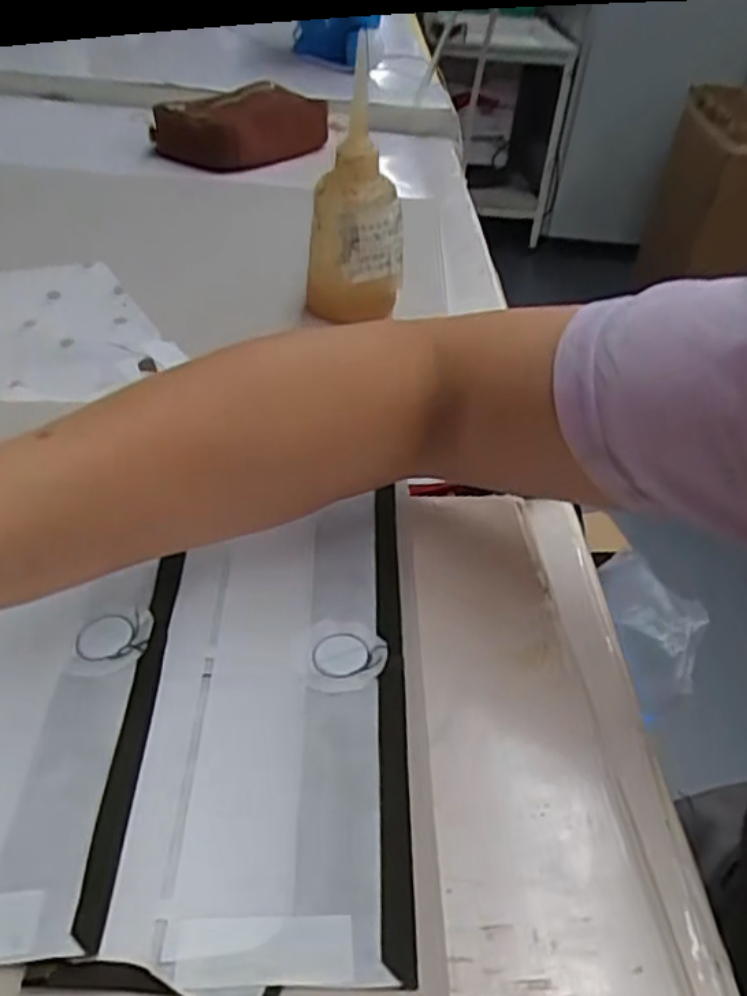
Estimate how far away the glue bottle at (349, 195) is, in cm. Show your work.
Opposite edges: (362, 31), (362, 321)
True span ≈ 20.9 cm
Span in the image = 321 - 31 = 290 px
Focal length ≈ 790 px
Distance = focal length * true span / span in the image = 790 * 20.9 / 290 = 56.9 cm
